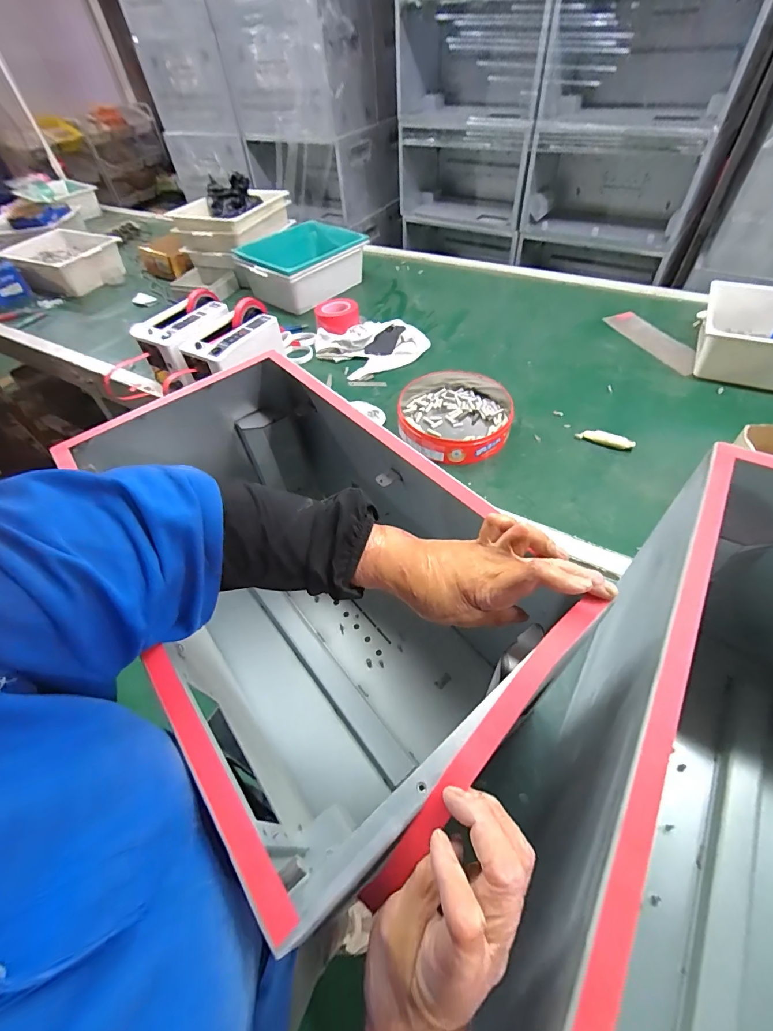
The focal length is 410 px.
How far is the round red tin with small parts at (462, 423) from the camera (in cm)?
92.4
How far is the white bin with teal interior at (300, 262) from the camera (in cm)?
137.6
